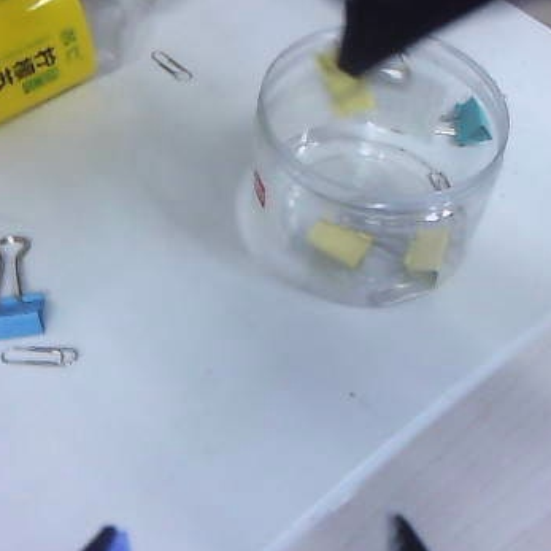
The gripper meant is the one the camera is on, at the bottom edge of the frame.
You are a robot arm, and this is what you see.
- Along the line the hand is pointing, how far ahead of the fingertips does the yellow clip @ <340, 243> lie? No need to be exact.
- 204 mm.
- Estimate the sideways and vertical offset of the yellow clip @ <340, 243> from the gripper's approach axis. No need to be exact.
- Right by 13 mm and down by 65 mm.
